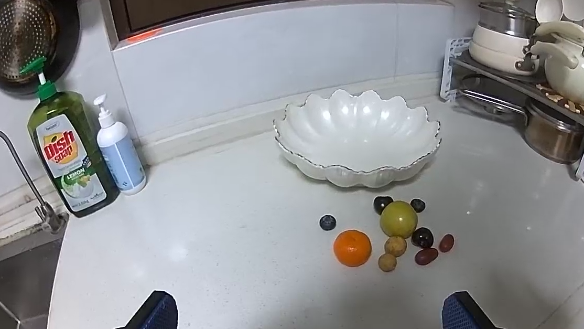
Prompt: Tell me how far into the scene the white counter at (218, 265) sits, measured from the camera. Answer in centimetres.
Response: 40.3 cm

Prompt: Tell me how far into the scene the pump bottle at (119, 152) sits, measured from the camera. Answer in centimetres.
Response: 47.5 cm

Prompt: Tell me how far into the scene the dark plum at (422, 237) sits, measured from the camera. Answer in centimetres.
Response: 39.3 cm

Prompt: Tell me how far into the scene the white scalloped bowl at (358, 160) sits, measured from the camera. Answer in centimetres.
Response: 55.3 cm

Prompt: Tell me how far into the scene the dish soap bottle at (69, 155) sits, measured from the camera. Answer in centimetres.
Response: 42.2 cm

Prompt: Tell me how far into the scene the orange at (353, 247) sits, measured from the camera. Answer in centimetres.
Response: 37.7 cm

